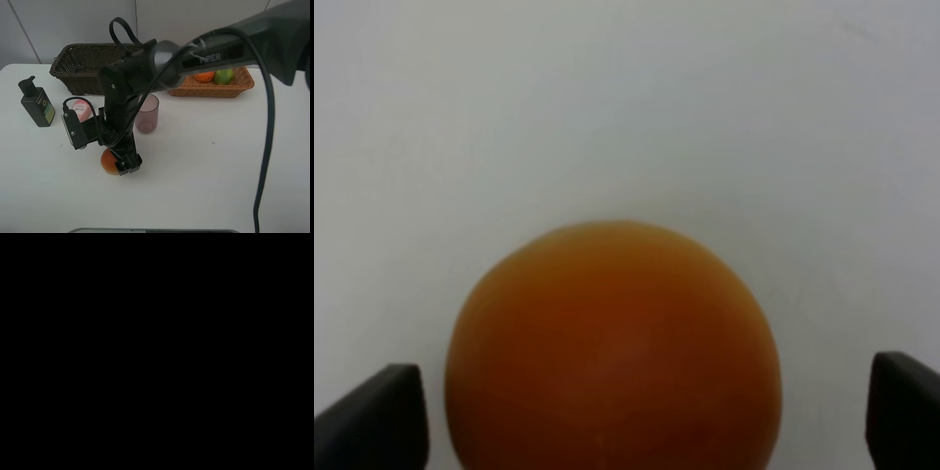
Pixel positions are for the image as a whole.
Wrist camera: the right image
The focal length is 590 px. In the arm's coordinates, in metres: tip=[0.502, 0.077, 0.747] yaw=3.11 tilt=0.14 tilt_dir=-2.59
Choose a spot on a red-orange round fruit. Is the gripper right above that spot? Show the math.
Red-orange round fruit: pixel (612, 343)
Going straight down, the gripper lands at: (649, 391)
Error right in the picture: about -0.007 m
Error up in the picture: about 0.015 m
Picture right, in the arm's axes = (cos(yaw), sin(yaw)) = (cos(3.11), sin(3.11)) = (-1.000, 0.032)
Picture up, in the arm's axes = (-sin(yaw), cos(yaw)) = (-0.032, -1.000)
Move = error right * picture right + error up * picture up = -0.007 * (-1.000, 0.032) + 0.015 * (-0.032, -1.000) = (0.007, -0.015) m
Target = tip + move = (0.502, 0.077) + (0.007, -0.015) = (0.509, 0.062) m
Distance to move = sqrt(0.007^2 + (-0.015)^2) = 0.017 m
Lined up (within 0.02 m)? 0.017 < 0.02, so yes
